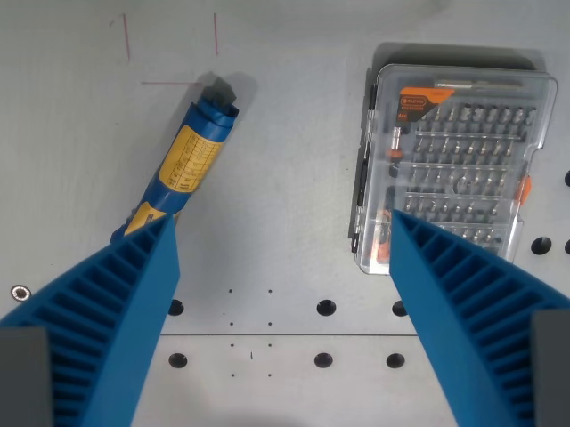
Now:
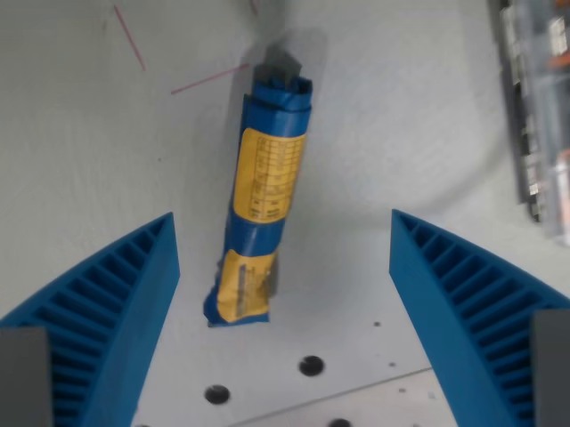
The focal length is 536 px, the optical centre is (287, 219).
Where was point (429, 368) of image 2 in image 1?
[258, 335]
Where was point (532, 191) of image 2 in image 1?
[356, 231]
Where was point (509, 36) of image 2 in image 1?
[368, 128]
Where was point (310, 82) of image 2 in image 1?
[237, 110]
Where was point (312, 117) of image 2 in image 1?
[231, 133]
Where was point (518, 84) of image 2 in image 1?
[366, 160]
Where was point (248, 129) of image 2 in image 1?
[186, 126]
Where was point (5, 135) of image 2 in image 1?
[11, 67]
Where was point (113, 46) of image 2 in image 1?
[113, 37]
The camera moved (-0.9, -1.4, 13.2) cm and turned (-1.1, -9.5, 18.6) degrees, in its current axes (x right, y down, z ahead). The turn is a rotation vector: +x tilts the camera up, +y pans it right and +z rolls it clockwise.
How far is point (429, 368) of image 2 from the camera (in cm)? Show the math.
Match in image 1: (258, 335)
Lens distortion: small
With the camera's turn undone = (258, 335) rotated by (1.1, 9.5, -18.6) degrees = (383, 314)
Parallax in y = 314 − 368 = -54 px
Pixels from centre = 314 − 219 = 95 px
Depth = (focal length × move down − pixels from centre × move ahead) / parallax = (536 × (-1.4) − 95 × 13.2) / (-54) = (-750.4 − 1254) / (-54) = -2004.4 / (-54) = 37.1 cm
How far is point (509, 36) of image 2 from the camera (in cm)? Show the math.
Match in image 1: (368, 128)
Lens distortion: small
With the camera's turn undone = (368, 128) rotated by (1.1, 9.5, -18.6) degrees = (424, 78)
Parallax in x = 424 − 509 = -85 px
Pixels from centre = 424 − 287 = 137 px
Depth = (focal length × move right − pixels from centre × move ahead) / parallax = (536 × (-0.9) − 137 × 13.2) / (-85) = (-482.4 − 1808.4) / (-85) = -2290.8 / (-85) = 27.0 cm
